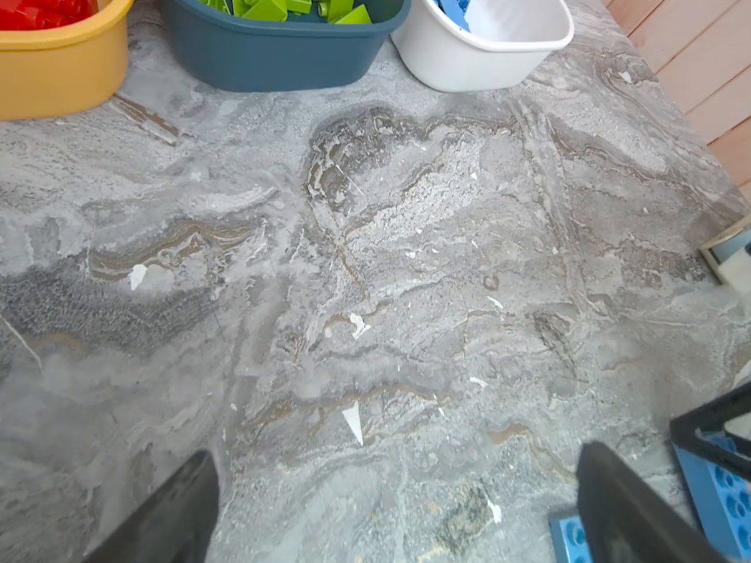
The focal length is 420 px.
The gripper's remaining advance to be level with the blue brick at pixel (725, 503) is 10.4 centimeters.
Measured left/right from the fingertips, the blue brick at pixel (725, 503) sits 21.1 centimeters to the right.
